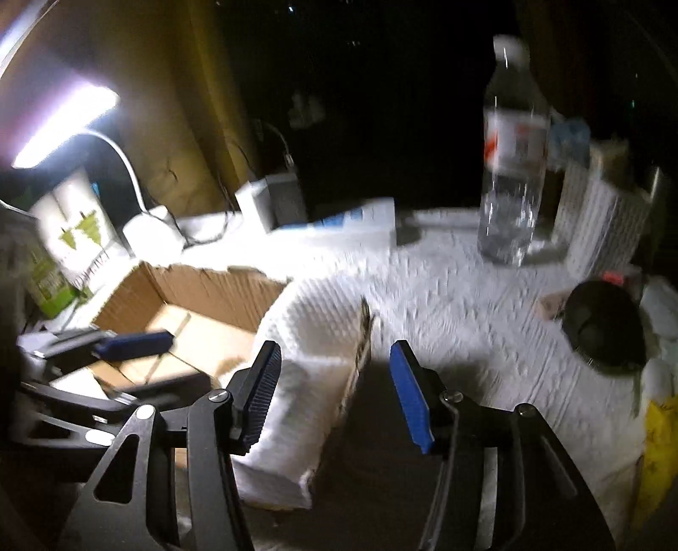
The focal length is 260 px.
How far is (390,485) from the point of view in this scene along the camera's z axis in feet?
0.406

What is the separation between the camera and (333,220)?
0.989 ft

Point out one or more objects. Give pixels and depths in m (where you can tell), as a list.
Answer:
- paper towel [309, 360]
- box [204, 288]: 0.217 m

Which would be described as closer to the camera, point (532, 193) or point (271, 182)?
point (532, 193)

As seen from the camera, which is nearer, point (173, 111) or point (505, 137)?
point (505, 137)

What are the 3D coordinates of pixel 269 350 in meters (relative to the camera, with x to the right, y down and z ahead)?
(-0.029, 0.032, 0.111)

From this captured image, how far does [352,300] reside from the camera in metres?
0.150

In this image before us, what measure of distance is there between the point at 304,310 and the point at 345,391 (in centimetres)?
5.1

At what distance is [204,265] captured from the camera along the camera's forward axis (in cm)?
19.8

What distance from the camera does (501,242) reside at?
0.223 meters

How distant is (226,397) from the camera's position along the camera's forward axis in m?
0.074

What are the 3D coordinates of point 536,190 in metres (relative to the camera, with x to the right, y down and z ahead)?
(0.180, -0.079, 0.173)

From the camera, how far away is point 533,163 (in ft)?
0.509

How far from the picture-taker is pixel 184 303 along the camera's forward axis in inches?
9.77

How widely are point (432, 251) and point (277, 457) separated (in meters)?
0.242

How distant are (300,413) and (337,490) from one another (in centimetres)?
7.6

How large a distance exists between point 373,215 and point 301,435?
250 mm

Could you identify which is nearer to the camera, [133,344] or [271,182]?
[133,344]
